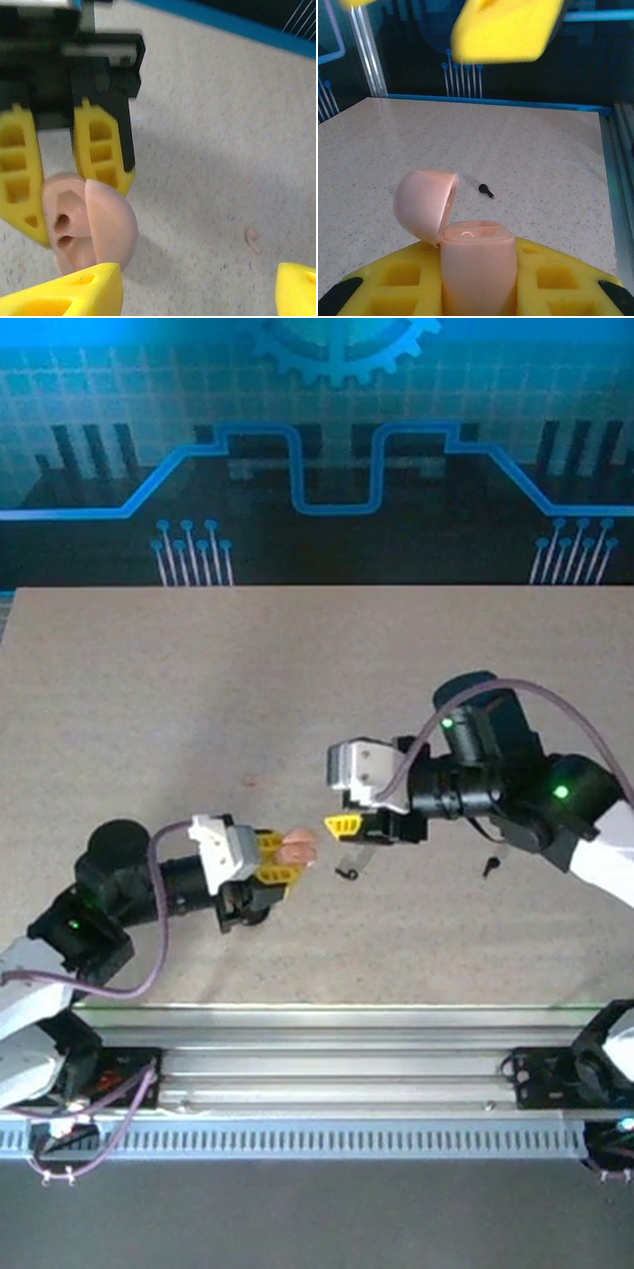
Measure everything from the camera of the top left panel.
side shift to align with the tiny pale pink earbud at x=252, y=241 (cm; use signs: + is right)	7.3
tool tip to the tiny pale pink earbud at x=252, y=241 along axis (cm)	26.0
